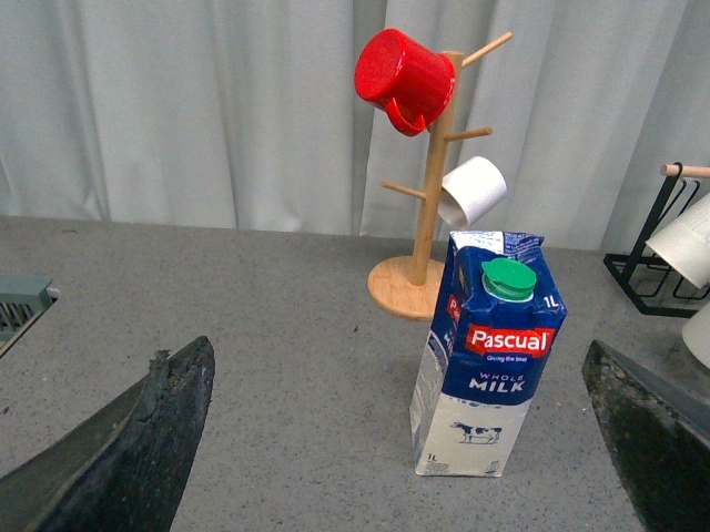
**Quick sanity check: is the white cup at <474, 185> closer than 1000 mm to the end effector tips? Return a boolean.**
True

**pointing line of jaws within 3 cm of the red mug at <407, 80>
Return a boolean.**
False

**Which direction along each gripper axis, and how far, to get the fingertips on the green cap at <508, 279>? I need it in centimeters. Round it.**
Measured from the fingertips in the gripper's own frame, the green cap at <508, 279> lies 9 cm right, 7 cm down and 15 cm forward.

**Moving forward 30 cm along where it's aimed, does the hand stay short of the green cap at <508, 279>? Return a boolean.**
False

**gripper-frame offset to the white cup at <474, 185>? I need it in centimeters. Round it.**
It's 13 cm right, 10 cm down and 41 cm forward.

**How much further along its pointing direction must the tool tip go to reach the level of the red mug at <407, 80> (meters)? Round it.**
Still 0.34 m.

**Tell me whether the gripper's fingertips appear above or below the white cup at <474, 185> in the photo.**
The gripper's fingertips appear below the white cup at <474, 185> in the photo.

